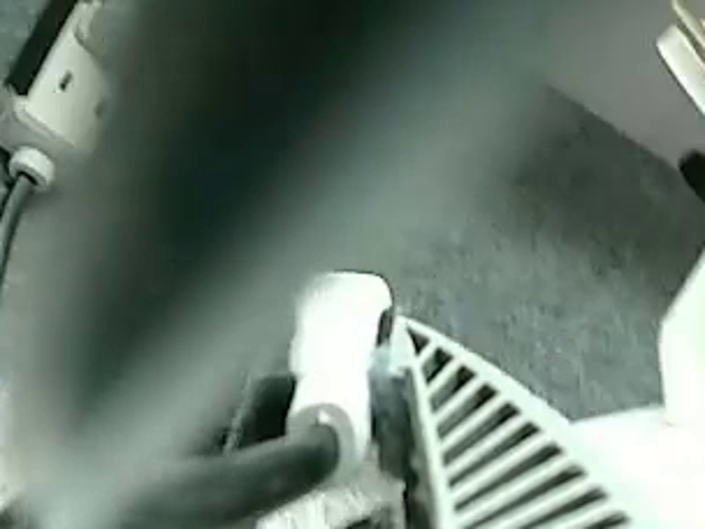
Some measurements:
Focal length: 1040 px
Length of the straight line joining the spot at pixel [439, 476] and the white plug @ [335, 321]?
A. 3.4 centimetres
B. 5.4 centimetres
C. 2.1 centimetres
A. 3.4 centimetres
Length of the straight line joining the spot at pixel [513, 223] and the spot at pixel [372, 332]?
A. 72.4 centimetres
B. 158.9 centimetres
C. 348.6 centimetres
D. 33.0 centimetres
D. 33.0 centimetres
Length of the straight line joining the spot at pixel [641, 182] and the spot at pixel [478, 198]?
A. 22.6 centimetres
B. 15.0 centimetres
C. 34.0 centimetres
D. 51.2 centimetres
B. 15.0 centimetres
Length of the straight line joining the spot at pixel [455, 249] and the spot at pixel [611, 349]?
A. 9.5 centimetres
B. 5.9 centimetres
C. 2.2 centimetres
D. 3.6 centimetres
A. 9.5 centimetres
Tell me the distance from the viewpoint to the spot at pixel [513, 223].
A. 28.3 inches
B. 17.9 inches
B. 17.9 inches
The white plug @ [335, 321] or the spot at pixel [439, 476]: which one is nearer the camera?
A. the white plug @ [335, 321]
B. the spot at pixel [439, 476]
B. the spot at pixel [439, 476]
